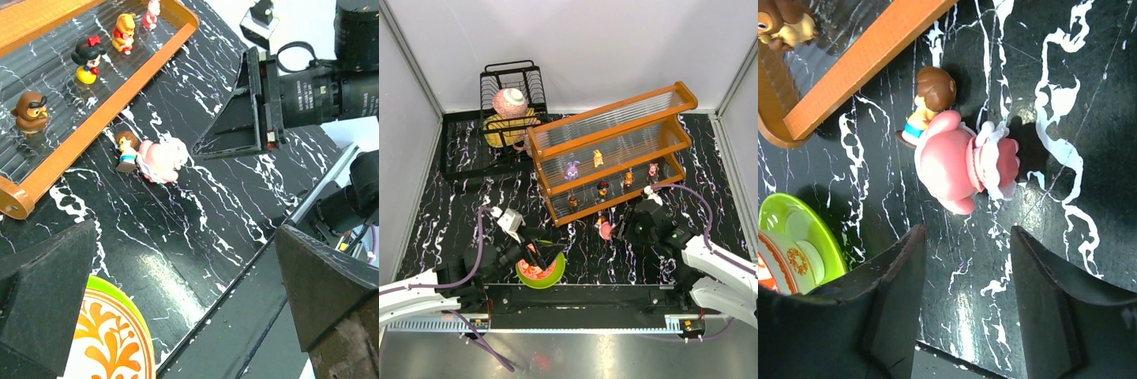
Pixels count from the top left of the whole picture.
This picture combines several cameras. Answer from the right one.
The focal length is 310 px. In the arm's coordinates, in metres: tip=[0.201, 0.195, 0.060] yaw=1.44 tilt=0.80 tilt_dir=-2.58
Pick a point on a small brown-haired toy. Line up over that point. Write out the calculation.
Small brown-haired toy: pixel (931, 93)
Spot straight below the gripper: (1013, 205)
Offset right in the image ~ -0.041 m
Offset up in the image ~ 0.065 m
Image right, in the arm's axes = (cos(yaw), sin(yaw)) = (cos(1.44), sin(1.44)) = (0.130, 0.991)
Image up, in the arm's axes = (-sin(yaw), cos(yaw)) = (-0.991, 0.130)
Move = offset right * image right + offset up * image up = -0.041 * (0.130, 0.991) + 0.065 * (-0.991, 0.130) = (-0.070, -0.032) m
Target = tip + move = (0.201, 0.195) + (-0.070, -0.032) = (0.131, 0.163) m
Length of the move = sqrt((-0.070)**2 + (-0.032)**2) = 0.077 m
Lined up to begin with (within 0.02 m)? 0.077 >= 0.02, so no
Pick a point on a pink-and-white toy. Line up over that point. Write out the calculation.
Pink-and-white toy: pixel (957, 170)
Spot straight below the gripper: (1013, 205)
Offset right in the image ~ -0.018 m
Offset up in the image ~ 0.026 m
Image right, in the arm's axes = (cos(yaw), sin(yaw)) = (cos(1.44), sin(1.44)) = (0.130, 0.991)
Image up, in the arm's axes = (-sin(yaw), cos(yaw)) = (-0.991, 0.130)
Move = offset right * image right + offset up * image up = -0.018 * (0.130, 0.991) + 0.026 * (-0.991, 0.130) = (-0.028, -0.014) m
Target = tip + move = (0.201, 0.195) + (-0.028, -0.014) = (0.173, 0.181) m
Length of the move = sqrt((-0.028)**2 + (-0.014)**2) = 0.031 m
Lined up to begin with (within 0.02 m)? 0.031 >= 0.02, so no
